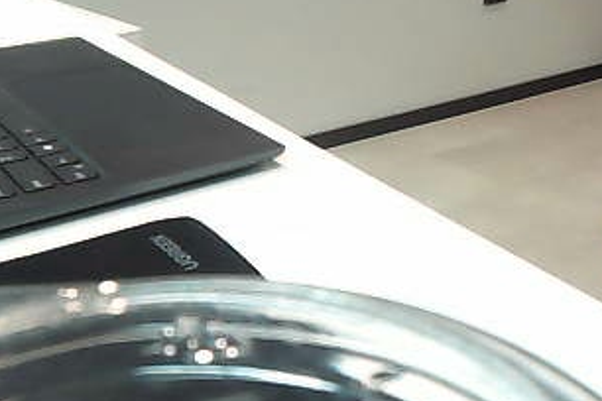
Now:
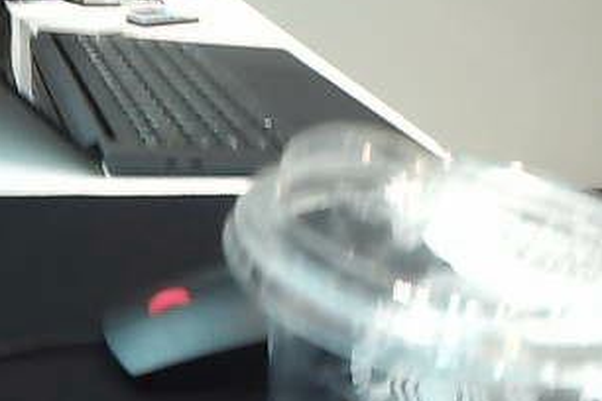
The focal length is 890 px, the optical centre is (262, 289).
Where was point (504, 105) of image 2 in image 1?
[366, 32]
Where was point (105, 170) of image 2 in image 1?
out of view
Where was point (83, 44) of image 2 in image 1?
out of view
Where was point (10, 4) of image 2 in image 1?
out of view
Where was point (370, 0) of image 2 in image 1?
out of view
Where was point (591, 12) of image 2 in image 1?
out of view
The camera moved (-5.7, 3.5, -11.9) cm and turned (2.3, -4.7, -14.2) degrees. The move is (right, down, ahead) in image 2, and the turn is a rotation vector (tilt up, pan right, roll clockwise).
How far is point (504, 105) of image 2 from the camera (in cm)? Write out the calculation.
Match in image 1: (366, 32)
Lens distortion: small
Without the rotation = (366, 32) rotated by (-2.3, 4.7, 14.2) degrees = (495, 109)
Disparity in x = 495 - 504 = -9 px, too small to triangulate
Depth by eye ≈ 252.5 cm
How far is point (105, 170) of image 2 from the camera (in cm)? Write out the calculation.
Match in image 1: out of view, so can't triangulate
Depth by eye ≈ 49.2 cm
